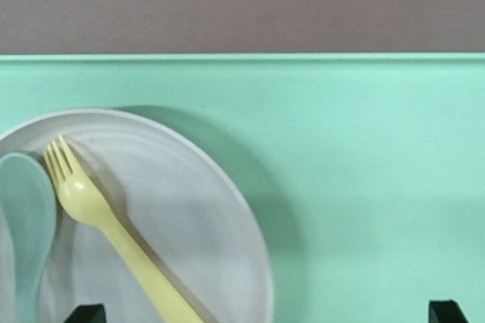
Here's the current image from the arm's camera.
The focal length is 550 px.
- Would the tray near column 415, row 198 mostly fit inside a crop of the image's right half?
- Yes
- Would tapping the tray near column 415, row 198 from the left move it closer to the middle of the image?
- No
